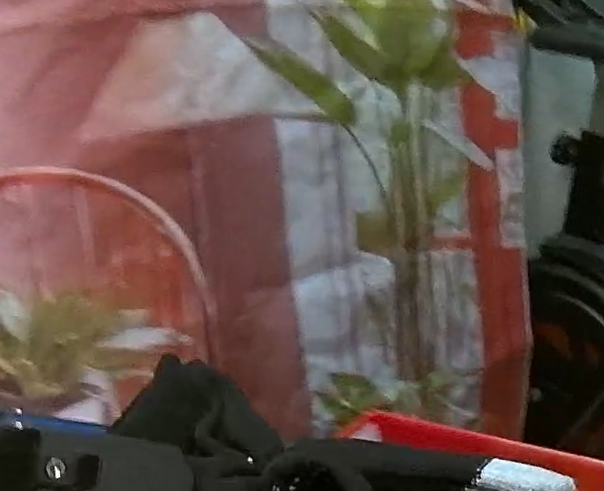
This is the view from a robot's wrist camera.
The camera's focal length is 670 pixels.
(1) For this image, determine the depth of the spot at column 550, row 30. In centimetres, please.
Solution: Roughly 79.0cm
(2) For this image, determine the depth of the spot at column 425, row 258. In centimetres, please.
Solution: Roughly 90.4cm
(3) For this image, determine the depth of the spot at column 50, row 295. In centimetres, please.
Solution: Roughly 65.6cm
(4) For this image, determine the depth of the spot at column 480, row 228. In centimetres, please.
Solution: Roughly 94.7cm
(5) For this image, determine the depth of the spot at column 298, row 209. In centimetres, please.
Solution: Roughly 80.0cm
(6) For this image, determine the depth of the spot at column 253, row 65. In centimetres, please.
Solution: Roughly 74.5cm
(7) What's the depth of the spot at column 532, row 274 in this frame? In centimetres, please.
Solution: Roughly 110.3cm
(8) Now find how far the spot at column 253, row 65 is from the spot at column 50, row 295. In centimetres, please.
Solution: Roughly 32.6cm
